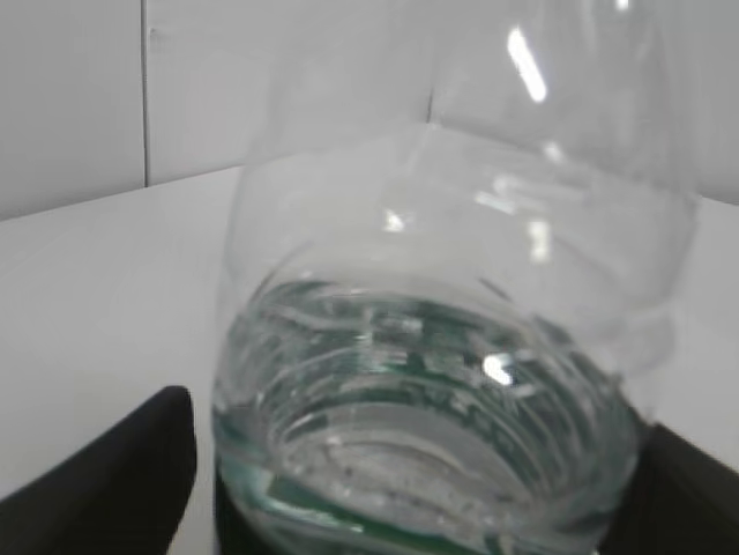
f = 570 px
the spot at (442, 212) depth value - 40.8 cm.
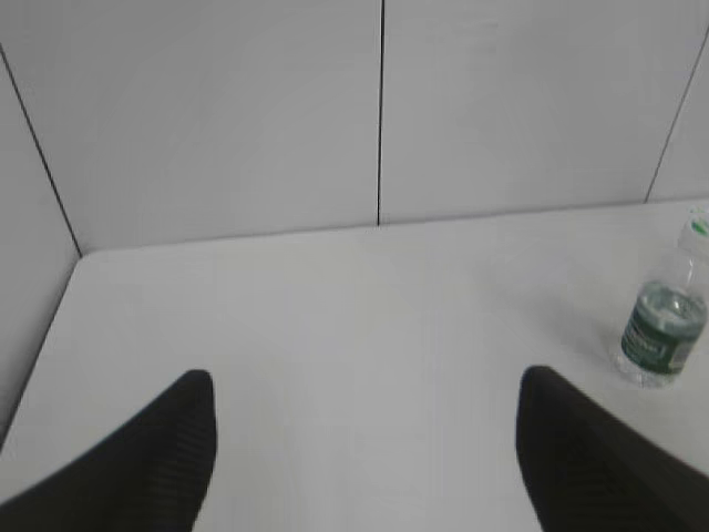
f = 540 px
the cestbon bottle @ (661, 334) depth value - 50.3 cm.
